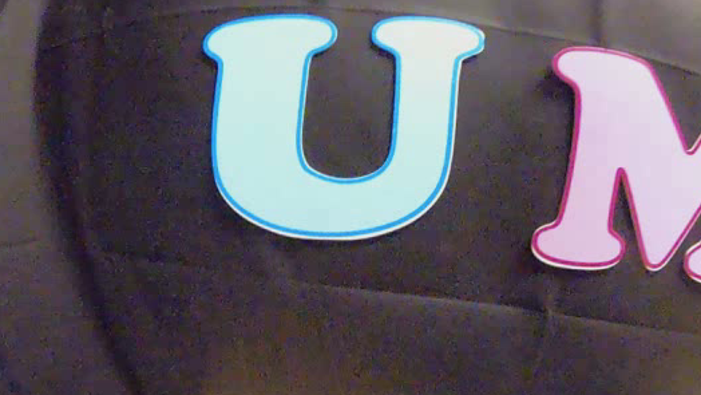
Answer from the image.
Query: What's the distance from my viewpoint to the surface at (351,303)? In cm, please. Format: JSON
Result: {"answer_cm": 48.7}
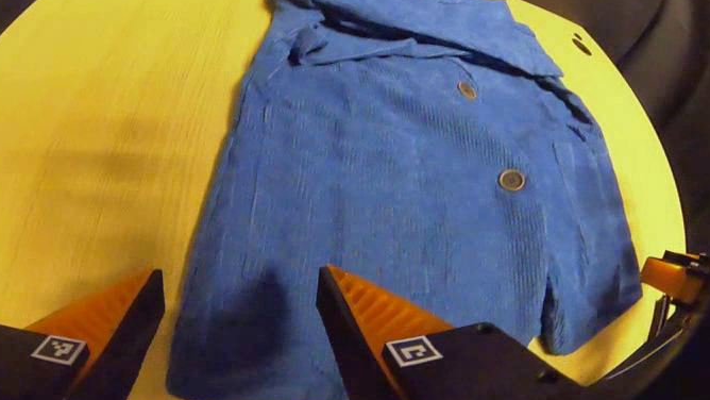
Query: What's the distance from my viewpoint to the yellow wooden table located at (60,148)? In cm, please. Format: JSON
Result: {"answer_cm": 17.1}
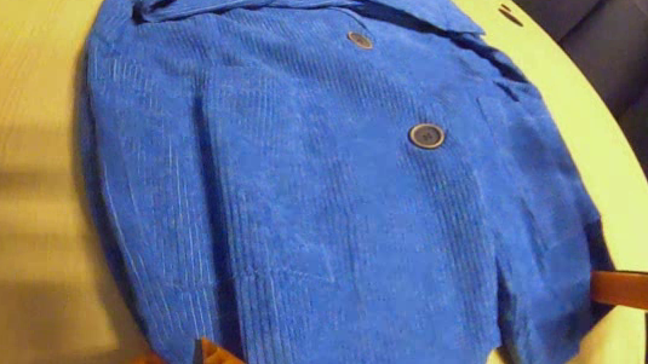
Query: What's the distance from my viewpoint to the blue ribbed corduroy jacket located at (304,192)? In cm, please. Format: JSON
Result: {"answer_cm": 18.6}
